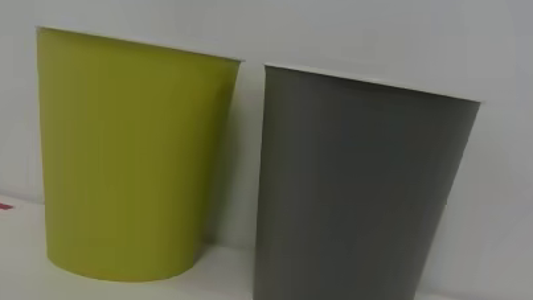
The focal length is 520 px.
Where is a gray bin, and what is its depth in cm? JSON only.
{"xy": [351, 202], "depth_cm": 42.2}
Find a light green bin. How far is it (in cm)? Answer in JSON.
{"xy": [130, 156], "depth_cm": 46.7}
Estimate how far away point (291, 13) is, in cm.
57.3
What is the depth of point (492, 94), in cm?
55.9
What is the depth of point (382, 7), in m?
0.555
